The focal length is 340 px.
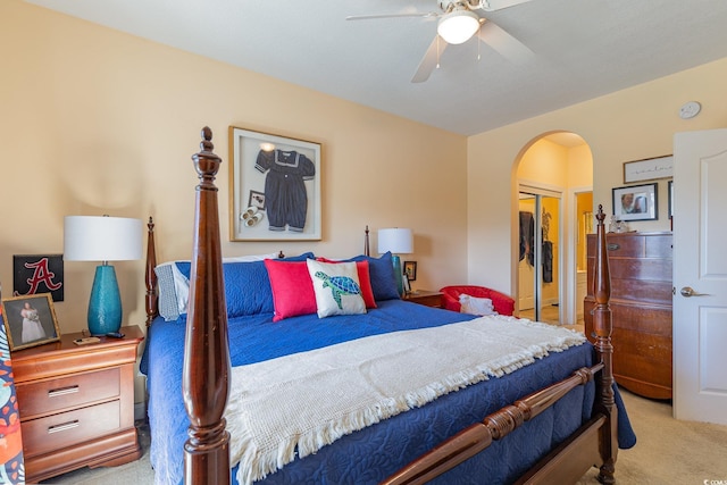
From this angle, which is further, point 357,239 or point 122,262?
point 357,239

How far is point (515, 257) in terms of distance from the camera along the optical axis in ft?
13.1

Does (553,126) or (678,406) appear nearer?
(678,406)

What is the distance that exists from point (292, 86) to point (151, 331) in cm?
222

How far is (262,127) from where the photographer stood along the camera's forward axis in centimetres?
280

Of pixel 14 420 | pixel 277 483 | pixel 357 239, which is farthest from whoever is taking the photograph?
pixel 357 239

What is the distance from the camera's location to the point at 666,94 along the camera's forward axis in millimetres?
2807

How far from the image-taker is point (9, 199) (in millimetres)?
1905

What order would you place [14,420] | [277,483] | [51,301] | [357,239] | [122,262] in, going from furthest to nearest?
1. [357,239]
2. [122,262]
3. [51,301]
4. [14,420]
5. [277,483]

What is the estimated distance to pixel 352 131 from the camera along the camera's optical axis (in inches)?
131

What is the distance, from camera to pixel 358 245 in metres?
3.38

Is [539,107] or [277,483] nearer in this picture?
[277,483]

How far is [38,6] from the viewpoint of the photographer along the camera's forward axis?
1.99 meters

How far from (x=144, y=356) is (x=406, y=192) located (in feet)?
9.15

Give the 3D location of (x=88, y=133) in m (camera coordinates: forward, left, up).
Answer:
(2.12, 1.74, 0.69)

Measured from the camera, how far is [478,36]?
2121mm

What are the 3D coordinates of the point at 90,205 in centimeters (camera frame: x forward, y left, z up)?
(212, 172, 24)

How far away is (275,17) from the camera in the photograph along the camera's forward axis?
208cm

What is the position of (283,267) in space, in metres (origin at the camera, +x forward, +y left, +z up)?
(2.18, 0.52, -0.16)

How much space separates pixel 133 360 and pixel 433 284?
3009 millimetres

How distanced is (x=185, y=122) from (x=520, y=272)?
476 cm

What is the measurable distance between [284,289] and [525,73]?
8.44ft

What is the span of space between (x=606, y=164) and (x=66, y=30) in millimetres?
4317
